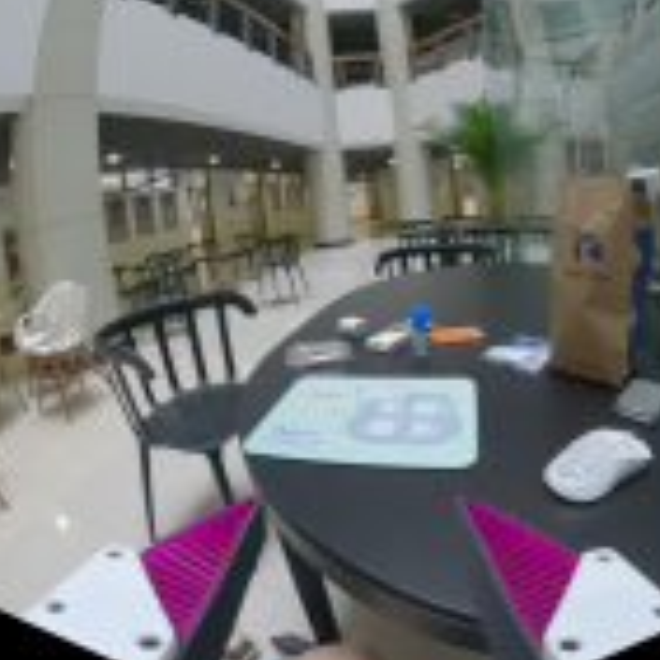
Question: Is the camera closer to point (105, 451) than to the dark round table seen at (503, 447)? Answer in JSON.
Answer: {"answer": false}

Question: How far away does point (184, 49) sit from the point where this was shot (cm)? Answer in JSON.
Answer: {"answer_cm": 374.2}

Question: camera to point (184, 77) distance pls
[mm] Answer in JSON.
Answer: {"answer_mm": 3878}

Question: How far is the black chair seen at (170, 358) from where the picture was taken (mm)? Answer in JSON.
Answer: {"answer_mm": 1402}

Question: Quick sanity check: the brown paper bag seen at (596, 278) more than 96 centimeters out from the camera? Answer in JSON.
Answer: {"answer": false}

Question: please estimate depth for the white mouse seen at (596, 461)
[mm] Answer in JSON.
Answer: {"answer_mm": 296}

